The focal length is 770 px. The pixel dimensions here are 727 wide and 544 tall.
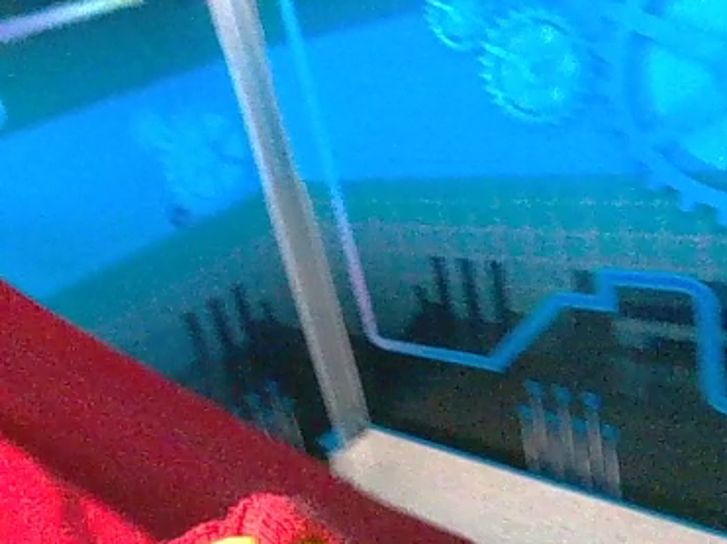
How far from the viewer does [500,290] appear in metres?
0.952

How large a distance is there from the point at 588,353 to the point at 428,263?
0.226 meters

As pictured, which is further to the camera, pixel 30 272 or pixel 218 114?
pixel 218 114

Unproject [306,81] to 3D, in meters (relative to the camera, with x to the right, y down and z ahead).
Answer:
(-0.077, -0.251, 1.014)

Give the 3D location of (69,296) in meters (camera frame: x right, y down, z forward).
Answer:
(-0.352, 0.029, 0.882)

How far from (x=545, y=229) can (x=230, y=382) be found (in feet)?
1.571

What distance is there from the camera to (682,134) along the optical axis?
2.432ft

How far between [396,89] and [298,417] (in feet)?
1.729

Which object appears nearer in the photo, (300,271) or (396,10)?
(396,10)

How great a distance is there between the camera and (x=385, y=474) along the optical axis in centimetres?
108.6

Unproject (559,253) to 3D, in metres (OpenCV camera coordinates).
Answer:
(0.212, -0.020, 0.878)

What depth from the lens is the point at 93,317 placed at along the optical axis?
0.906 m

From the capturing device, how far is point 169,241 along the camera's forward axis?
98.0cm

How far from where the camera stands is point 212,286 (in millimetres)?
1037

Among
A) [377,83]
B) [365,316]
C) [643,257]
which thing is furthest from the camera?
[365,316]

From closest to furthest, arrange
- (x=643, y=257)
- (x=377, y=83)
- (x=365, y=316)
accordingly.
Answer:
1. (x=643, y=257)
2. (x=377, y=83)
3. (x=365, y=316)

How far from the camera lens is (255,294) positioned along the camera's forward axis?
1095 millimetres

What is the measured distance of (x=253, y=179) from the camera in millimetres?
1076

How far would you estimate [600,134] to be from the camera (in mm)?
791

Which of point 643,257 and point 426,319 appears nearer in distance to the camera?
point 643,257

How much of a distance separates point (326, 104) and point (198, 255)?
26.0 centimetres

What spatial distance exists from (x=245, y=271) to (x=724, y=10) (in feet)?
2.126

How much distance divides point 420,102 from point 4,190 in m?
0.485
